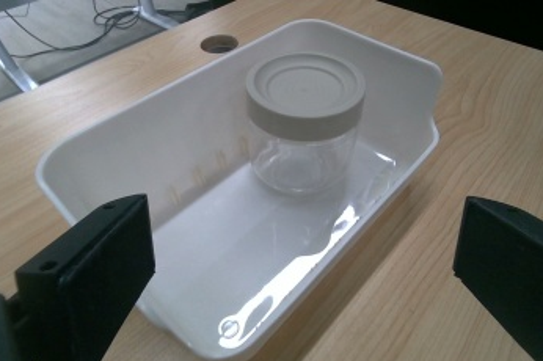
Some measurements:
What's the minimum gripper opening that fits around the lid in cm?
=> The physical width of the lid comes out to 7.1 centimetres.
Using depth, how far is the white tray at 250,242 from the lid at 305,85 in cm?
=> The distance separating the white tray at 250,242 and the lid at 305,85 is roughly 11.7 centimetres.
